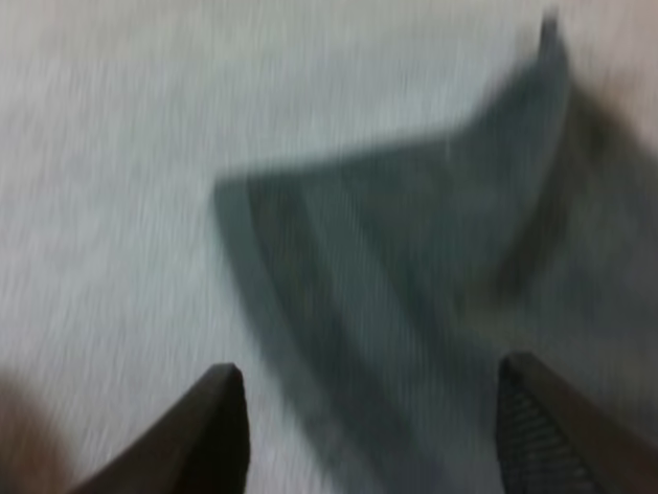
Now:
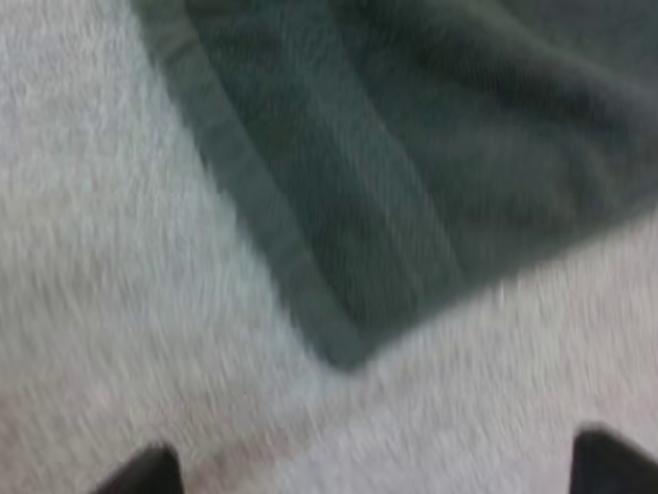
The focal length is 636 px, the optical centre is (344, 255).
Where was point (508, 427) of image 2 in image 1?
out of view
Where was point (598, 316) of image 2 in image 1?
out of view
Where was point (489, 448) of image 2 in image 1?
out of view
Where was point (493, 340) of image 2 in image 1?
out of view
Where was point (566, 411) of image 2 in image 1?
out of view
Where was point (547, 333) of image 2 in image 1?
out of view
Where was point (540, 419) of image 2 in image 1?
out of view
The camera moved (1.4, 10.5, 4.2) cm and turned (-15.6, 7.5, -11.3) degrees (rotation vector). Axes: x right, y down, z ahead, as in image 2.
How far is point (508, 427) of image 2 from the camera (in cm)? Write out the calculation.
Same point in image 1: out of view, so can't triangulate
Estimated depth: about 23.3 cm
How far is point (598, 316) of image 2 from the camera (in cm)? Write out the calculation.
Same point in image 1: out of view, so can't triangulate
Estimated depth: about 25.4 cm
